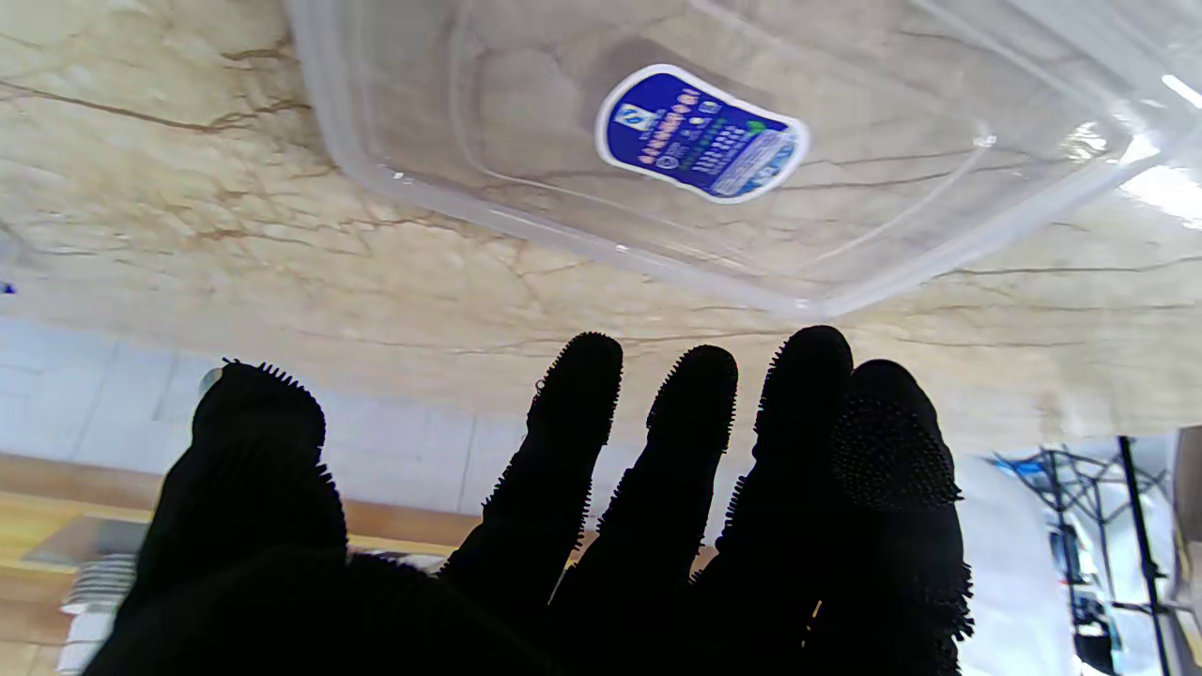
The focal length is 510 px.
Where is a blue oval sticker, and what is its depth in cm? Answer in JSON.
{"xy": [701, 134], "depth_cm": 15.0}
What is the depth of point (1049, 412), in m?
0.321
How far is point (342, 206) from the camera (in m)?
0.212
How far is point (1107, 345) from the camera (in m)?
0.233
